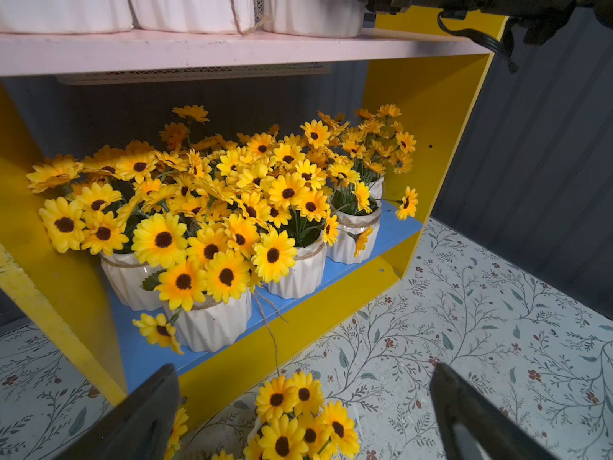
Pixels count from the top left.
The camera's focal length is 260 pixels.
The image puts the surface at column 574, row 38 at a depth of 49.3cm.
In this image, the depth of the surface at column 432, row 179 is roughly 44.4cm.
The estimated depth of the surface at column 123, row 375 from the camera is 25.2cm.
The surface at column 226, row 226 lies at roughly 20.7cm from the camera.
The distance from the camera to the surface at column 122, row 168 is 24.6cm.
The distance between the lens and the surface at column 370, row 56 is 21.4cm.
